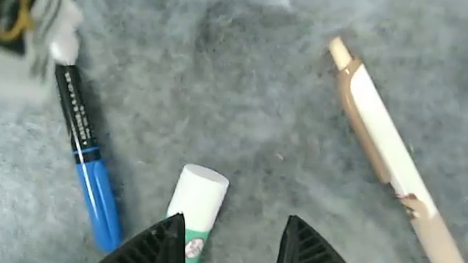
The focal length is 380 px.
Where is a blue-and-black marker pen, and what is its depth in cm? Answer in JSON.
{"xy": [93, 173], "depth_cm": 16.3}
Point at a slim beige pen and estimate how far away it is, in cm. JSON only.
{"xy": [389, 161], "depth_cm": 14.6}
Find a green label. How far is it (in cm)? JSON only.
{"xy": [196, 237], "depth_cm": 15.5}
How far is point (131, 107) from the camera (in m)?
0.164
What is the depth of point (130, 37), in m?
0.159
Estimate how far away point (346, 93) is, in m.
0.144
